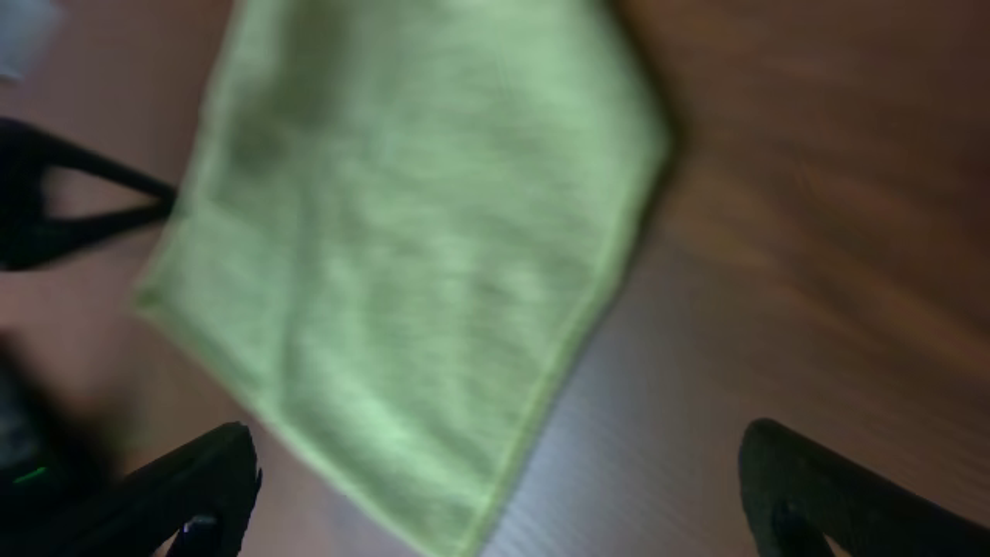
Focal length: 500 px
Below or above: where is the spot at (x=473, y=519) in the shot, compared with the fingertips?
below

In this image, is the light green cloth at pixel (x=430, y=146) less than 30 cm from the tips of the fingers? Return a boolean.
true

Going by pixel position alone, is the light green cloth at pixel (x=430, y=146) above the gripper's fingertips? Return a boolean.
true

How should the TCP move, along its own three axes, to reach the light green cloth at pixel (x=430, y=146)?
left: 3.3 cm / up: 2.4 cm / forward: 19.6 cm

